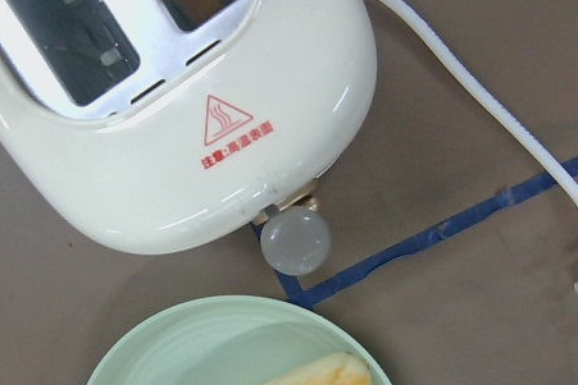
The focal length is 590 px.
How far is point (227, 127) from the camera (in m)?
0.187
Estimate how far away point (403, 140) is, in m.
0.335
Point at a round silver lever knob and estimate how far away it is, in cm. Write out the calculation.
Location: (297, 241)
Edge pixels: (268, 264), (325, 220)
Apparent span = √((325 - 268)² + (264 - 220)²) = 72 px
True span ≈ 2.5 cm
Depth = focal length · true span / apparent span = 590 · 2.5 / 72 = 20.5 cm
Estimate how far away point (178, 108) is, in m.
0.188
